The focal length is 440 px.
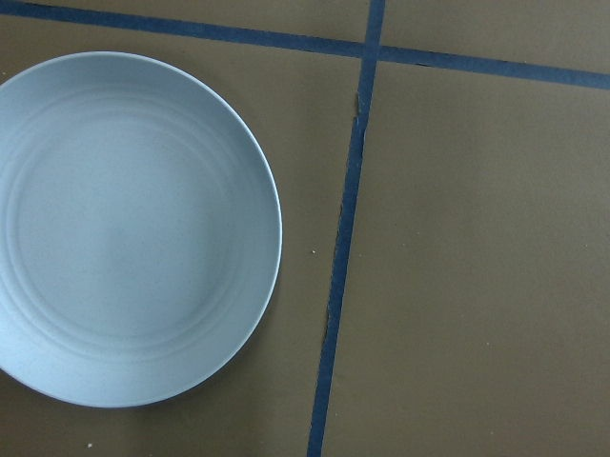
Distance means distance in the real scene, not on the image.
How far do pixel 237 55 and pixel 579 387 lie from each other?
0.33 m

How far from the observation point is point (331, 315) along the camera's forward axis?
309mm

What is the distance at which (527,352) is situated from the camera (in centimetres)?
30.8

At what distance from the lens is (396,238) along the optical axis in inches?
12.02

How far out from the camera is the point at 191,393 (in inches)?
12.32

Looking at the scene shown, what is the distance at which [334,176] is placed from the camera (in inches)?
11.96

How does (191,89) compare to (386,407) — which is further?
(386,407)

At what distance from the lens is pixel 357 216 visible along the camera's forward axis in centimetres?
30.5

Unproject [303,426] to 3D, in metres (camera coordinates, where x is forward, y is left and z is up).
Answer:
(0.313, 0.002, -0.141)

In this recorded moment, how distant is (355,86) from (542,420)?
268mm

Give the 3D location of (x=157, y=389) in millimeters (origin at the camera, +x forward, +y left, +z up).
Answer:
(295, 100, -109)

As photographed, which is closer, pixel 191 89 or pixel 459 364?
pixel 191 89

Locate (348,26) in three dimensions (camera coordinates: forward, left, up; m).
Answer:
(0.299, -0.029, 0.136)

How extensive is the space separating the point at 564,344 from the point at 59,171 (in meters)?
0.37

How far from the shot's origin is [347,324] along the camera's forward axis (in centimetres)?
30.9

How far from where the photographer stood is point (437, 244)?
1.001ft

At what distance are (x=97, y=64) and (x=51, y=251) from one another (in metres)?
0.13

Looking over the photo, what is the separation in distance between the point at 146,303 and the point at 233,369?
0.251ft

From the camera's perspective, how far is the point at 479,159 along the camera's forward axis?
0.989 ft

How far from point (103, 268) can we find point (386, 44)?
0.810 feet

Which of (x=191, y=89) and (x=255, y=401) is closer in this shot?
(x=191, y=89)
